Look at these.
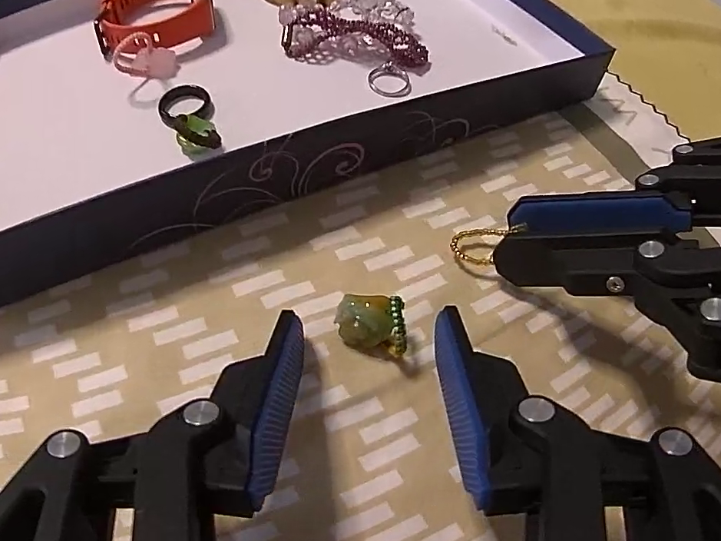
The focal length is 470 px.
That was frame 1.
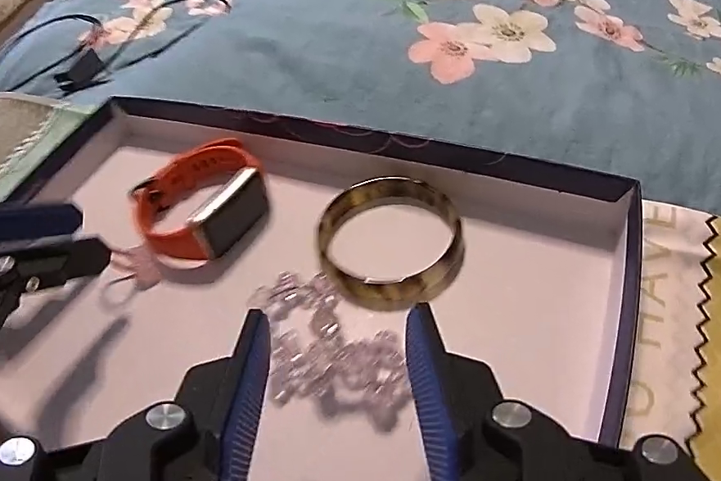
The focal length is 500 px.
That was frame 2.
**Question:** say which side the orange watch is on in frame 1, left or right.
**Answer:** Left.

